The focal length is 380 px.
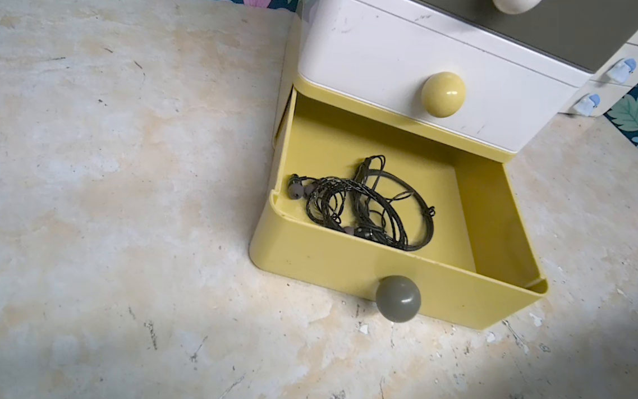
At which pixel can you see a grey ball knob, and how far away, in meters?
[398,296], 0.241 meters

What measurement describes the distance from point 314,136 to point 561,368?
0.276 meters

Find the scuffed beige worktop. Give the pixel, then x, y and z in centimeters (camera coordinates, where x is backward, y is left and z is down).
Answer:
(0,175), at (-23.3, 21.1, -1.5)

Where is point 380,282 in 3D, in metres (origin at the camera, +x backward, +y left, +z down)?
(-0.256, -0.040, 0.053)

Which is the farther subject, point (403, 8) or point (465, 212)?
point (465, 212)

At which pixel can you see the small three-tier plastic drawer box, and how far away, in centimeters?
[409, 51], 26.5 centimeters

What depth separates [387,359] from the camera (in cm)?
25.7

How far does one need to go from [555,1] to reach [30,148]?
35.2 cm

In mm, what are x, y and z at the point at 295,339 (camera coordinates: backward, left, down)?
(-240, 16, 86)

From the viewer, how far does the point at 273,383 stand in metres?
0.218

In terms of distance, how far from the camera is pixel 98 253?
225mm

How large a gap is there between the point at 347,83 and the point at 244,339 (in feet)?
0.595

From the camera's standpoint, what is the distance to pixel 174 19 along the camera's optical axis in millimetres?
415

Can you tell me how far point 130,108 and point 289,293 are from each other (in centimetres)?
20.0

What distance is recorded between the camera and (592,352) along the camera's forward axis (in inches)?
13.25

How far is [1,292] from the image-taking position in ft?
0.630

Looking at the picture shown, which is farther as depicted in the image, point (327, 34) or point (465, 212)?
point (465, 212)

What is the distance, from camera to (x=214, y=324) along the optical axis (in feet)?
0.742

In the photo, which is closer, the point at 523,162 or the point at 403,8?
the point at 403,8

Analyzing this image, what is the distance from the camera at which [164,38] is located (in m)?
0.387
